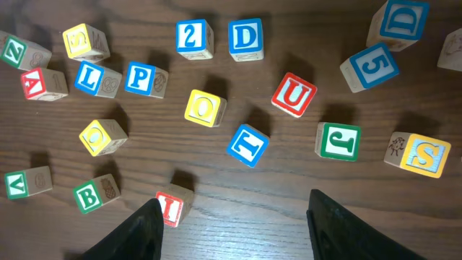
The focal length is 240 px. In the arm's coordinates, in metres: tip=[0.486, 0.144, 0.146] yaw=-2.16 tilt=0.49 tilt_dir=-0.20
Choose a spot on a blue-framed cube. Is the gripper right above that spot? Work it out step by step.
Blue-framed cube: at (249, 143)
Going straight down, the gripper lands at: (258, 166)
Offset right in the picture ≈ -0.005 m
Offset up in the picture ≈ 0.026 m
Picture right, in the arm's axes = (cos(yaw), sin(yaw)) = (cos(-2.16), sin(-2.16)) = (-0.556, -0.831)
Picture up, in the arm's axes = (-sin(yaw), cos(yaw)) = (0.831, -0.556)
Move = offset right × picture right + offset up × picture up = -0.005 × (-0.556, -0.831) + 0.026 × (0.831, -0.556) = (0.024, -0.010) m
New position = tip + move = (0.486, 0.144) + (0.024, -0.010) = (0.510, 0.134) m
Length of the move = √(0.024² + (-0.010)²) = 0.026 m
Lined up (within 0.02 m)? 0.026 ≥ 0.02, so no
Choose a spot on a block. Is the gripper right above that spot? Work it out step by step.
Block: at (296, 91)
Going straight down, the gripper lands at: (258, 166)
Offset right in the picture ≈ 0.036 m
Offset up in the picture ≈ 0.071 m
Picture right, in the arm's axes = (cos(yaw), sin(yaw)) = (cos(-2.16), sin(-2.16)) = (-0.556, -0.831)
Picture up, in the arm's axes = (-sin(yaw), cos(yaw)) = (0.831, -0.556)
Move = offset right × picture right + offset up × picture up = 0.036 × (-0.556, -0.831) + 0.071 × (0.831, -0.556) = (0.039, -0.069) m
New position = tip + move = (0.486, 0.144) + (0.039, -0.069) = (0.525, 0.075) m
Length of the move = √(0.039² + (-0.069)²) = 0.079 m
Lined up (within 0.02 m)? 0.079 ≥ 0.02, so no
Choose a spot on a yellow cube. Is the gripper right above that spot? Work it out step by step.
Yellow cube: at (206, 107)
Going straight down, the gripper lands at: (258, 166)
Offset right in the picture ≈ -0.046 m
Offset up in the picture ≈ 0.058 m
Picture right, in the arm's axes = (cos(yaw), sin(yaw)) = (cos(-2.16), sin(-2.16)) = (-0.556, -0.831)
Picture up, in the arm's axes = (-sin(yaw), cos(yaw)) = (0.831, -0.556)
Move = offset right × picture right + offset up × picture up = -0.046 × (-0.556, -0.831) + 0.058 × (0.831, -0.556) = (0.074, 0.006) m
New position = tip + move = (0.486, 0.144) + (0.074, 0.006) = (0.560, 0.150) m
Length of the move = √(0.074² + 0.006²) = 0.074 m
Lined up (within 0.02 m)? 0.074 ≥ 0.02, so no
